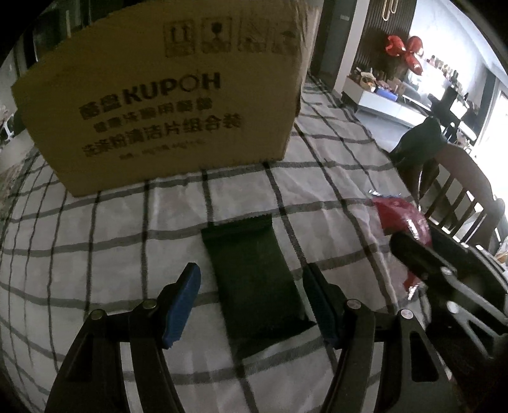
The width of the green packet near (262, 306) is 4.9cm.
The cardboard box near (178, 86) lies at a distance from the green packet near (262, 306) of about 14.6cm.
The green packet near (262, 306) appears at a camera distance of 11.0cm.
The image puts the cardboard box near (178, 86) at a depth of 9.7cm.
